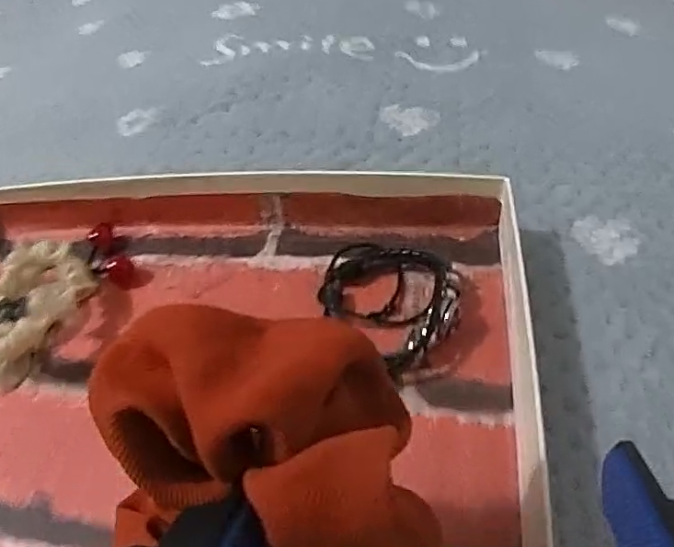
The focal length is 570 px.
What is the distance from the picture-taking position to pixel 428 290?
10.21 inches

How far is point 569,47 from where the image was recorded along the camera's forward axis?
17.28 inches

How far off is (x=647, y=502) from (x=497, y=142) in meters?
0.291

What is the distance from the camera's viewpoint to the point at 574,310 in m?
0.247

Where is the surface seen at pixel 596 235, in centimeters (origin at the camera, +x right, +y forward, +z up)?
(13.6, 27.8, 2.1)

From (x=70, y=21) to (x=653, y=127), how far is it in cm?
66.9

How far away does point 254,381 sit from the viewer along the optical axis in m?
0.101

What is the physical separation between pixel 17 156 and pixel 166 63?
15.6 centimetres

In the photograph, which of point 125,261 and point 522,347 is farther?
point 125,261

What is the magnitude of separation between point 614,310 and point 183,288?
8.27 inches

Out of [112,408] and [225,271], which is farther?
[225,271]

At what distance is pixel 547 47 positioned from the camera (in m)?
0.439

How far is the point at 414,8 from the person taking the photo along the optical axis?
0.511 meters

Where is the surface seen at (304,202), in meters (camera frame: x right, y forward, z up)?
(-0.017, 0.289, 0.036)

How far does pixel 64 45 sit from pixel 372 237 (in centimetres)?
49.9

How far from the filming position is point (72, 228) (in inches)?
12.54

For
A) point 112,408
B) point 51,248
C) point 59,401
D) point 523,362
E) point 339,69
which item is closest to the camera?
point 112,408

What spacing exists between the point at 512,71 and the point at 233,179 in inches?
9.86

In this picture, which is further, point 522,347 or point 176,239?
point 176,239

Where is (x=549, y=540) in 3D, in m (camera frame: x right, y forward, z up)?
(0.061, 0.147, -0.080)

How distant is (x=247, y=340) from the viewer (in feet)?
0.355

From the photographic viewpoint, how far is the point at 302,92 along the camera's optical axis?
40.2 centimetres

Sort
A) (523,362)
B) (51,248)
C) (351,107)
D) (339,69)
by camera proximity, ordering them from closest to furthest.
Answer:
1. (523,362)
2. (51,248)
3. (351,107)
4. (339,69)
